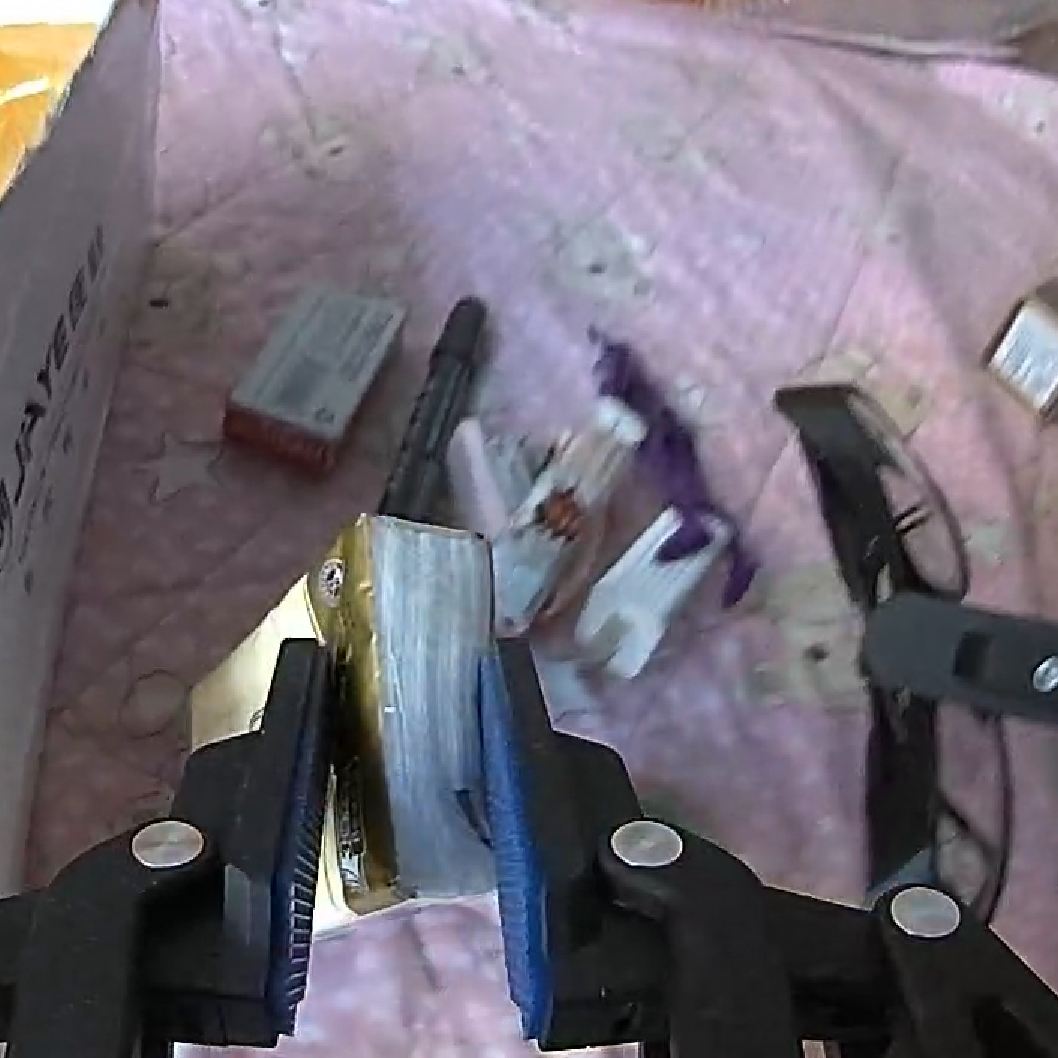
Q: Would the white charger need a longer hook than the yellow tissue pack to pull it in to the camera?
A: yes
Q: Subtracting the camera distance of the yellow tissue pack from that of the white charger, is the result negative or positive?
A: positive
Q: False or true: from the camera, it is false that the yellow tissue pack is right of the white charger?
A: true
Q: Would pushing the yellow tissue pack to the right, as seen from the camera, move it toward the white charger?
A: yes
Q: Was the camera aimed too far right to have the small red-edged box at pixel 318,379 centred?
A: yes
